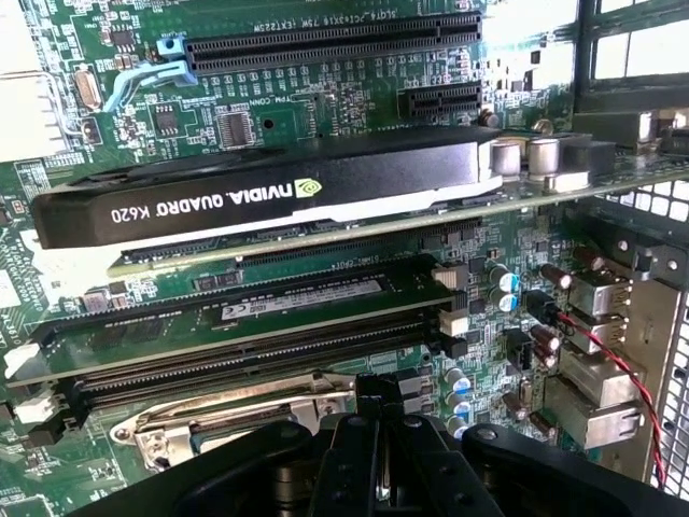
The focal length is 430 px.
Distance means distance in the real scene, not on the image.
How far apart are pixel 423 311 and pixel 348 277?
35 millimetres

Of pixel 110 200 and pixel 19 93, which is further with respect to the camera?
pixel 19 93

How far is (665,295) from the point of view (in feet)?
0.505

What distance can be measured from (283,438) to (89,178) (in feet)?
0.242

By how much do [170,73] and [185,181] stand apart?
58mm

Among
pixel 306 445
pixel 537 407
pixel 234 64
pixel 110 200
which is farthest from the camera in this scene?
pixel 537 407

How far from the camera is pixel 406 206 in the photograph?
0.267 ft

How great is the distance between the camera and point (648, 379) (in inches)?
6.66

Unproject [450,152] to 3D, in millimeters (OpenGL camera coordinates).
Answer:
(20, 21, -80)

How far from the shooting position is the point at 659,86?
12.4 cm

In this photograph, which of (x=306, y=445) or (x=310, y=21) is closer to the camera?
(x=306, y=445)

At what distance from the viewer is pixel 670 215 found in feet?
0.412

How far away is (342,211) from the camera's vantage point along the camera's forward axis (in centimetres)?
7.9

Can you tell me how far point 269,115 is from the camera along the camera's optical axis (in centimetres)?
13.7

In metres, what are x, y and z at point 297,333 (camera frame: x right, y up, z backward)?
(-0.018, -0.027, -0.161)

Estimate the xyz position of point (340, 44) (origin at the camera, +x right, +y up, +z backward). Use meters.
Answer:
(-0.001, 0.065, -0.125)

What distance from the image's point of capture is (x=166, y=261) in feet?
0.246

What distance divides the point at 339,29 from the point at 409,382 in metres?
0.133

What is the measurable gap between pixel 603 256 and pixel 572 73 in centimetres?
7.8

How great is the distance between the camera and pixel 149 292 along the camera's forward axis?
15.0cm

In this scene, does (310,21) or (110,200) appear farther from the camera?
(310,21)

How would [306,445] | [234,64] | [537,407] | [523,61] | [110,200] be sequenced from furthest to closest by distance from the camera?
1. [537,407]
2. [523,61]
3. [234,64]
4. [306,445]
5. [110,200]

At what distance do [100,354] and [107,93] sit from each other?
0.258 feet
